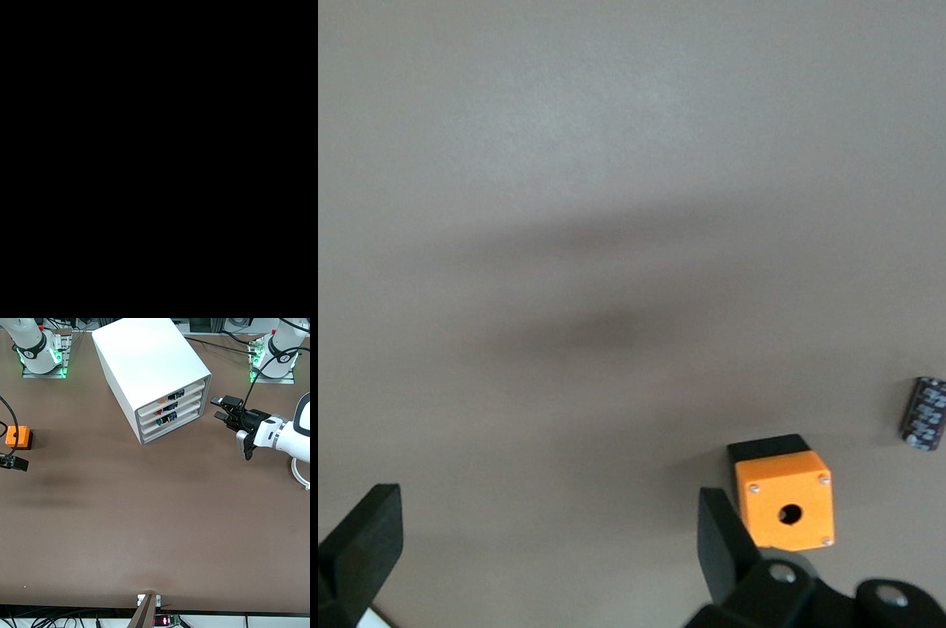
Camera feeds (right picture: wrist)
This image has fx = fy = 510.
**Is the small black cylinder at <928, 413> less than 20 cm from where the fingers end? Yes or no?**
No.

